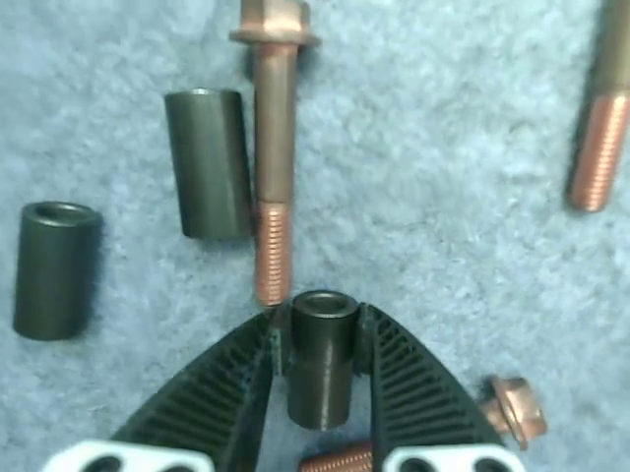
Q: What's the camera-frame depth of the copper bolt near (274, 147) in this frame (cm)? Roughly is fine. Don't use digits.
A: Ten centimetres
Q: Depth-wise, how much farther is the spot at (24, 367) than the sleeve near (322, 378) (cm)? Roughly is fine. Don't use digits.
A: Three centimetres
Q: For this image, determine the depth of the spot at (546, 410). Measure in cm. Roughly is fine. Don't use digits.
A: Thirteen centimetres
